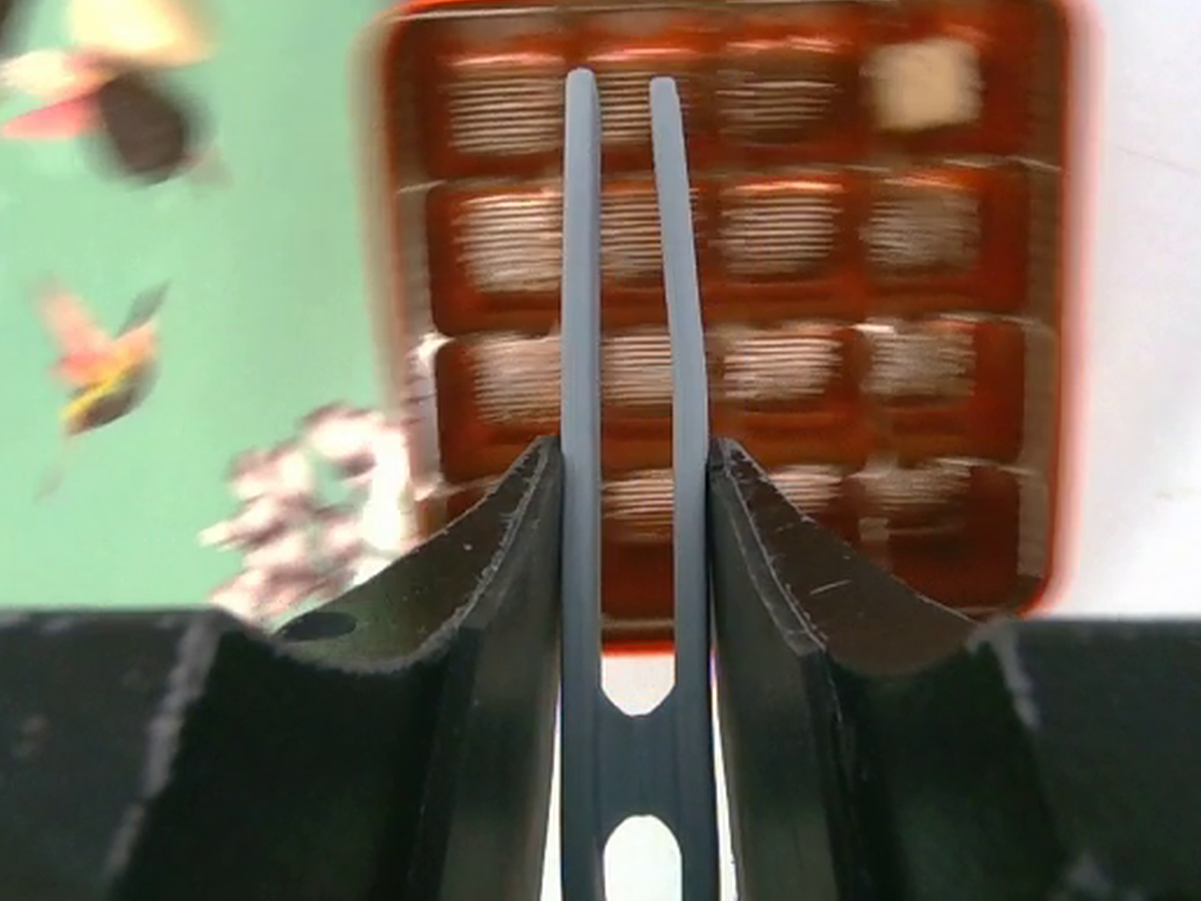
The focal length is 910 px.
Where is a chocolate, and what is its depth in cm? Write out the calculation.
Location: (145, 122)
Endpoints: (134, 73), (157, 180)
Span in the image = √((157 - 134)² + (180 - 73)²) = 109 px
Physical span ≈ 3.4 cm
Distance from the camera = focal length · physical span / span in the image = 910 · 3.4 / 109 = 28.4 cm
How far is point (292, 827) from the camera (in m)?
0.04
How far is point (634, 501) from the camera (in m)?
0.27
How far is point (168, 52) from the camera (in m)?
0.27
